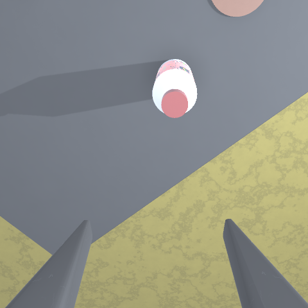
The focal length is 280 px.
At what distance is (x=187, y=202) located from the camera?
5.238ft

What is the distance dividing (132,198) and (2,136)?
0.869 ft

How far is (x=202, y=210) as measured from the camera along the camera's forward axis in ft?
5.286

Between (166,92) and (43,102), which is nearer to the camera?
(166,92)

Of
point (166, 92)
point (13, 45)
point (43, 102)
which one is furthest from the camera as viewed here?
point (43, 102)

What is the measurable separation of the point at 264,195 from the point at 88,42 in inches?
54.34

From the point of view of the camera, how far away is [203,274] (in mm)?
1840

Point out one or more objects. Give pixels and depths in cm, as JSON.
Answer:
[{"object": "bottle", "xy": [174, 88], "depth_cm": 32.0}]

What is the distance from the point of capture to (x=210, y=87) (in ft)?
1.490

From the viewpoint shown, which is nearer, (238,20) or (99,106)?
(238,20)

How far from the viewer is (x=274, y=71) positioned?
0.436m

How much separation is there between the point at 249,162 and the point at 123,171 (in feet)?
3.539

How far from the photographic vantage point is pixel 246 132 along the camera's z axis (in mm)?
484

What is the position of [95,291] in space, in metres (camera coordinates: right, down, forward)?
(-0.409, 0.961, 1.973)

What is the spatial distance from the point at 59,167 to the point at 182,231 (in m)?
1.285

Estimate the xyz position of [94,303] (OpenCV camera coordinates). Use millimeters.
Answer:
(-425, 1070, 2028)

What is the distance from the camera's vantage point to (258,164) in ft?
4.786

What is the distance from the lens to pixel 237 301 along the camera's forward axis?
1.933 metres
